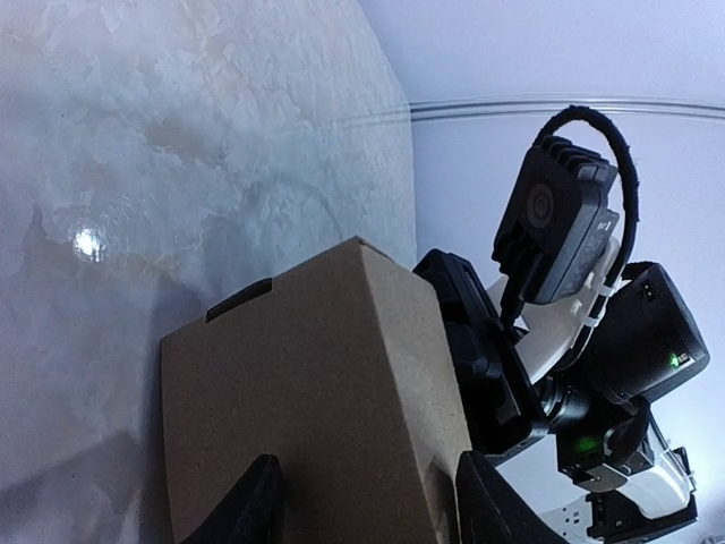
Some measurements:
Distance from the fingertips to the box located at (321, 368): 29 mm.
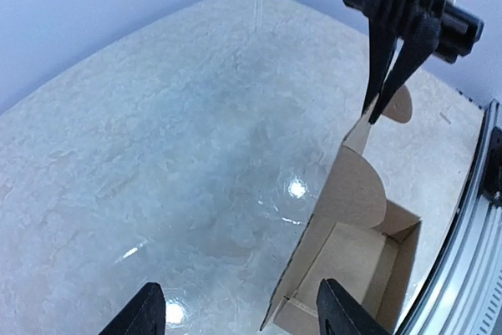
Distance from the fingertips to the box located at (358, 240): 278 mm.
